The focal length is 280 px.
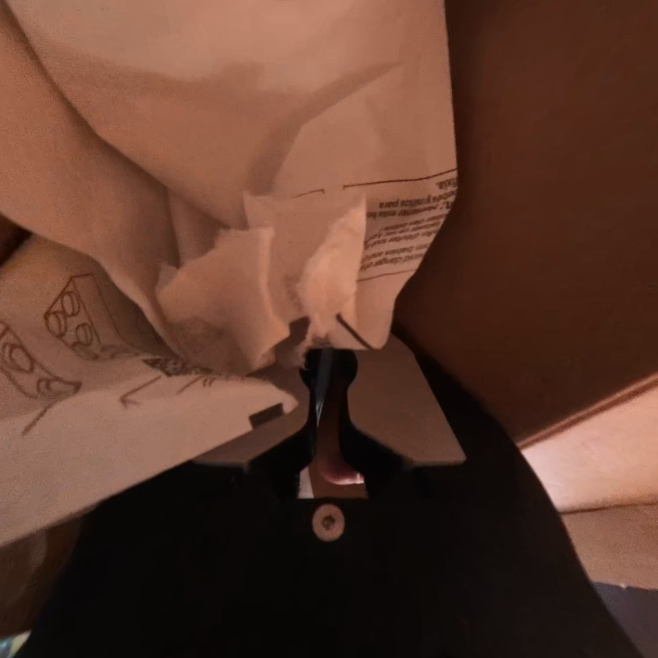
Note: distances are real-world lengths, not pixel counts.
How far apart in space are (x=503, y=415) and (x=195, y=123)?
0.311 ft

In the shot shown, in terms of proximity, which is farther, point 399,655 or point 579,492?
point 579,492

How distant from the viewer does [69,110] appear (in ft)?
0.147

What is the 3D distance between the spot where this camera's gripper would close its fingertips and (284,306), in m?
0.085

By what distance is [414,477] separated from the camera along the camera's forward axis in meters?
0.061

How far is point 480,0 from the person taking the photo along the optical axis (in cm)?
5.1

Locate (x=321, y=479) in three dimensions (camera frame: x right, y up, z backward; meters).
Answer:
(-0.004, -0.077, -0.141)

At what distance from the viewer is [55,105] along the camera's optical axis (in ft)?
0.140

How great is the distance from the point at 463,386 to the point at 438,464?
0.028 metres

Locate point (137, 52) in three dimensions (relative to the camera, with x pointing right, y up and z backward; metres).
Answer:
(-0.027, 0.040, -0.040)

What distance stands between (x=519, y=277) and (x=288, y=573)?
0.065 meters

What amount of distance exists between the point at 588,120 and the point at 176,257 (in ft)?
0.285

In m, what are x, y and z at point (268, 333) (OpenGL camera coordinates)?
(-0.014, -0.001, -0.062)

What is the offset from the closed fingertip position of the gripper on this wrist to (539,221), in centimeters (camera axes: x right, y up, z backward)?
(3.5, 1.0, 9.8)

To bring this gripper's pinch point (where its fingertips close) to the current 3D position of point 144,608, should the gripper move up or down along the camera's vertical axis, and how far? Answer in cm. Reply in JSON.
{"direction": "down", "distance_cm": 4.9}

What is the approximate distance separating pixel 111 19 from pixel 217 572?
82mm

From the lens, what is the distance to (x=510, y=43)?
0.046m

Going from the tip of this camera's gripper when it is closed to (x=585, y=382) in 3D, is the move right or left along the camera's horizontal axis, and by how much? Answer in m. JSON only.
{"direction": "right", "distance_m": 0.050}

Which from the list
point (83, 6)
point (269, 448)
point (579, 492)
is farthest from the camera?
point (579, 492)

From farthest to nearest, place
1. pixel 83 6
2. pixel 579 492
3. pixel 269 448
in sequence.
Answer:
pixel 579 492 → pixel 269 448 → pixel 83 6

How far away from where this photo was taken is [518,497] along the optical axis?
5.7cm

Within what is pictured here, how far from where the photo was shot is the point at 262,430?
2.76 inches

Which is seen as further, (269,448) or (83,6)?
(269,448)

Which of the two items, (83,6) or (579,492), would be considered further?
(579,492)

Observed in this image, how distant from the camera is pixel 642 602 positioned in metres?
0.473

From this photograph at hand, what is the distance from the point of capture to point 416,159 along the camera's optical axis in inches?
2.04

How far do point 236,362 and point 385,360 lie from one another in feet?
0.161
